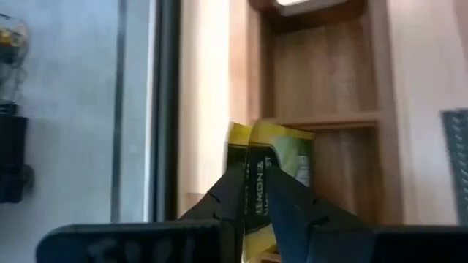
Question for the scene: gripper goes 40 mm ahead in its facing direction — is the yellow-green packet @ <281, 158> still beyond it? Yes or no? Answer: No
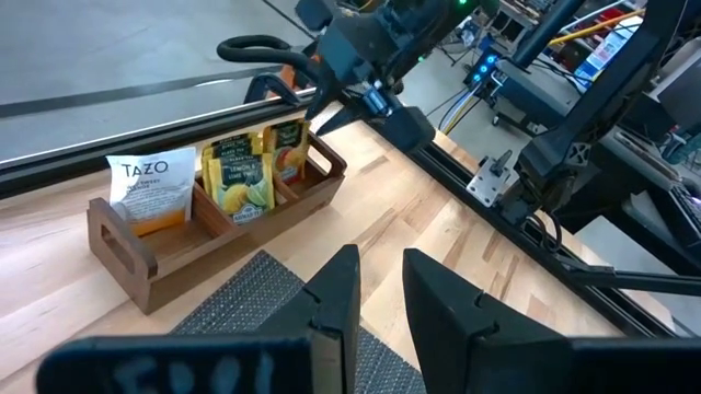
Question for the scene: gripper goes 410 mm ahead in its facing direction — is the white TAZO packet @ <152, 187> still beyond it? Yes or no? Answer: No
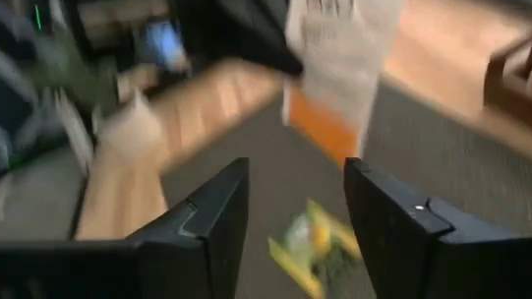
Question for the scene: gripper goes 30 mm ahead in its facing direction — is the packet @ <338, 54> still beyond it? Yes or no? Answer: Yes
